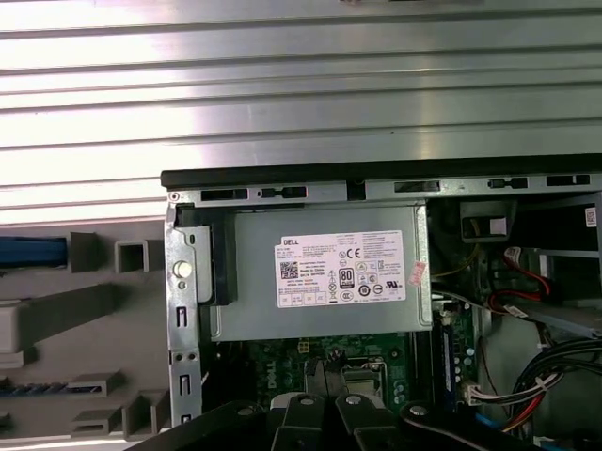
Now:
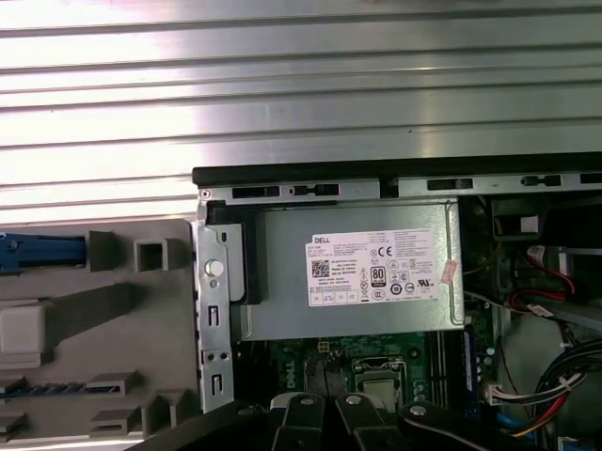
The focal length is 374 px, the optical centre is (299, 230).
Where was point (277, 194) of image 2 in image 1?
[245, 196]
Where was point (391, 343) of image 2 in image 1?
[372, 343]
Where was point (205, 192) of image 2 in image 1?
[174, 194]
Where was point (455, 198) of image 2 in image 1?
[424, 200]
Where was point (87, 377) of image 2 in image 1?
[69, 377]
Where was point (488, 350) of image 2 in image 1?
[468, 351]
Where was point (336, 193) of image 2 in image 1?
[303, 195]
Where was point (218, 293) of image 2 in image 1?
[186, 294]
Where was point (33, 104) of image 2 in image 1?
[17, 106]
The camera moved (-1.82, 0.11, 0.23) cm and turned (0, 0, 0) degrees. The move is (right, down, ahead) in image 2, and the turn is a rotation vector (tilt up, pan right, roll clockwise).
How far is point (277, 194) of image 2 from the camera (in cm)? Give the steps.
In image 1: (245, 196)
Lens distortion: small
With the camera's turn undone = (245, 196) rotated by (0, 0, 0) degrees = (245, 196)
Shift in x = 245 - 277 = -32 px
Pixels from centre = 245 - 299 = -54 px
Depth = (focal length * move right - pixels from centre * move ahead) / shift = (374 * (-1.82) - (-54) * 0.23) / (-32) = (-680.68 - (-12.42)) / (-32) = -668.26 / (-32) = 20.9 cm
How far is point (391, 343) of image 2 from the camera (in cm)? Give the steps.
In image 1: (372, 343)
Lens distortion: small
With the camera's turn undone = (372, 343) rotated by (0, 0, 0) degrees = (372, 343)
Shift in x = 372 - 391 = -19 px
Pixels from centre = 372 - 299 = 73 px
Depth = (focal length * move right - pixels from centre * move ahead) / shift = (374 * (-1.82) - 73 * 0.23) / (-19) = (-680.68 - 16.79) / (-19) = -697.47 / (-19) = 36.7 cm
